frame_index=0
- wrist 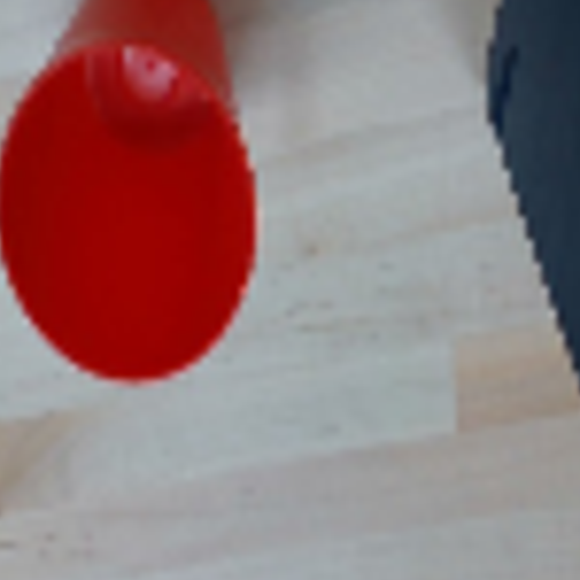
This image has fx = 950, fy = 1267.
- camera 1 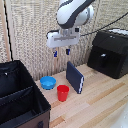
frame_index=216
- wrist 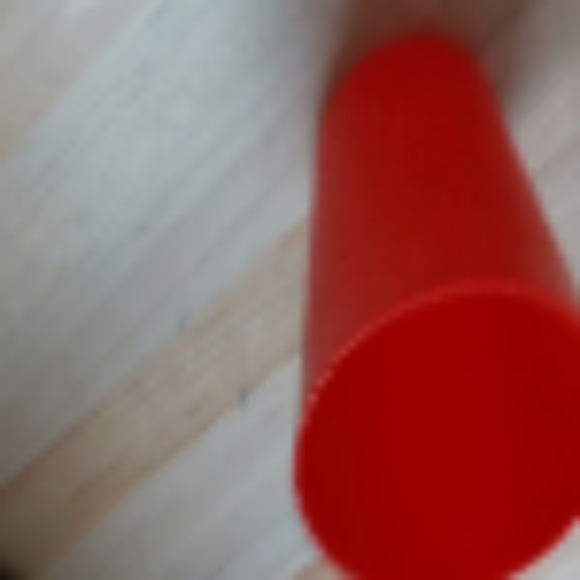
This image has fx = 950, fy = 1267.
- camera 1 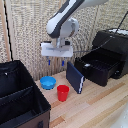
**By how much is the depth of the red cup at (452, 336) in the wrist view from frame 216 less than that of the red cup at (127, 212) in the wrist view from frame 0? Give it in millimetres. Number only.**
49

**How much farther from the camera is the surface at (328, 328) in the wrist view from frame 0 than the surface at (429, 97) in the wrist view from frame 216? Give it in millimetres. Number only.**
136

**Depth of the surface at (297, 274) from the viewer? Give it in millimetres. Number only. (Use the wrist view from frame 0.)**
370

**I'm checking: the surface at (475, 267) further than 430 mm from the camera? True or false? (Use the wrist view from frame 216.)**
False

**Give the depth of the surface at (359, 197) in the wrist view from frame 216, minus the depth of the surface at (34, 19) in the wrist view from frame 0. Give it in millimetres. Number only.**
-97

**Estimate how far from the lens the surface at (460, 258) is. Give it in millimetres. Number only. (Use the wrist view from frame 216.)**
199

